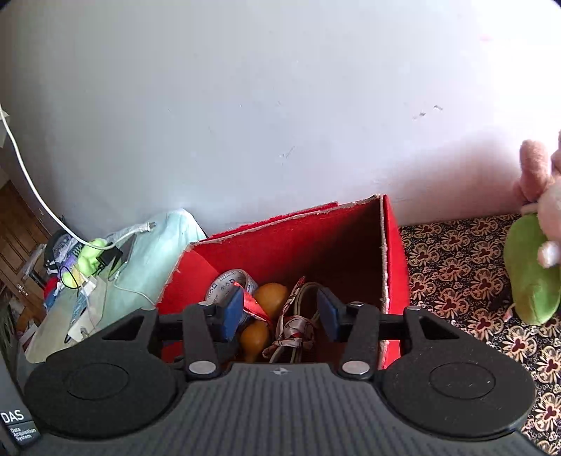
Compute the depth of the point at (x=289, y=428) in camera coordinates. (in centimetres) Roughly is fine.
Answer: 4 centimetres.
does the point at (x=336, y=104) sit further than 40 centimetres away from the lens
A. No
B. Yes
Answer: A
Can you tell how far the point at (x=441, y=128) is from the camera?
A. 45 centimetres
B. 26 centimetres
Answer: B
Compare the depth of the point at (x=412, y=133) and the point at (x=311, y=391); which is closer to the camera?
A. the point at (x=412, y=133)
B. the point at (x=311, y=391)
Answer: B
am i right that the point at (x=352, y=78) is further from camera than the point at (x=166, y=178)
A. No
B. Yes
Answer: A
How far off is the point at (x=166, y=178) from the point at (x=352, y=78)?
A. 44 centimetres
B. 94 centimetres
Answer: A
